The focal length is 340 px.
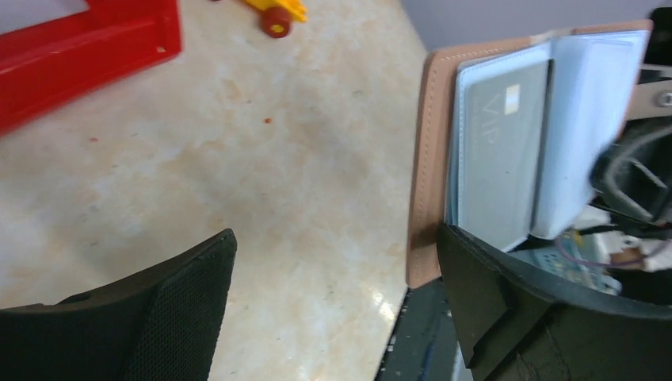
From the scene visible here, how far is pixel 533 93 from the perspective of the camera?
14.6cm

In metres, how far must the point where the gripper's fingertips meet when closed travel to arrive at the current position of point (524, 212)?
0.097

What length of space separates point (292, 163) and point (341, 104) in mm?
113

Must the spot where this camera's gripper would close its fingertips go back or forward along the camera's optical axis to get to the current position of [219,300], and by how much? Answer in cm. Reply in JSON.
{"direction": "back", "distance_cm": 2.7}

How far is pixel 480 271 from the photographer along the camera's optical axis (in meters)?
0.108

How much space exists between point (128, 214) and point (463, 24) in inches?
24.69

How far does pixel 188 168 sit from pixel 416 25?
56.3 cm

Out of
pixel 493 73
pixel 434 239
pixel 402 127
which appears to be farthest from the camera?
pixel 402 127

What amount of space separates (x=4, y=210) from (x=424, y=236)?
0.201m

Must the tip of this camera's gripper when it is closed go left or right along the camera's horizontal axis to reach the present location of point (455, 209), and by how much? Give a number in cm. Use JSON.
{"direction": "right", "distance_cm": 4.7}

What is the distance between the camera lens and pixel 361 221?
362 millimetres

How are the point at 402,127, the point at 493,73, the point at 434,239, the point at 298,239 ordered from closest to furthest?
the point at 493,73 < the point at 434,239 < the point at 298,239 < the point at 402,127

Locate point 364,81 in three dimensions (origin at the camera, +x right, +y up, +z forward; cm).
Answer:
(2.8, 13.9, 43.5)

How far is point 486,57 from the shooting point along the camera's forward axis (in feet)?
0.404

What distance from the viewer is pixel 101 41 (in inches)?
6.85

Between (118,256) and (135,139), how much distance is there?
0.074 m

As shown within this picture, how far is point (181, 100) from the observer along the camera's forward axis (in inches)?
9.71

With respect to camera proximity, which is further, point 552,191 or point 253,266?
point 253,266

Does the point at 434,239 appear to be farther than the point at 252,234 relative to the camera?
No

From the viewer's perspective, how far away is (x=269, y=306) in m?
0.257

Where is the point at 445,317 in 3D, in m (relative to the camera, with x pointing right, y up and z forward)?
(0.129, -0.158, 0.423)

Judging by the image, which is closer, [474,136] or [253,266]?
[474,136]

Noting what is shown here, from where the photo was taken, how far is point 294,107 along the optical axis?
1.084 feet

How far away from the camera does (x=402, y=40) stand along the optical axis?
55.2 cm

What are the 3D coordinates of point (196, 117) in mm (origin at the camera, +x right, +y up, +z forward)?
(-108, 54, 252)

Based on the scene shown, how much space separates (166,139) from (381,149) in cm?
25.7

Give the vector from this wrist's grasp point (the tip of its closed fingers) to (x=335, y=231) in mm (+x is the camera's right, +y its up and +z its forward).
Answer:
(-6, -20, 181)
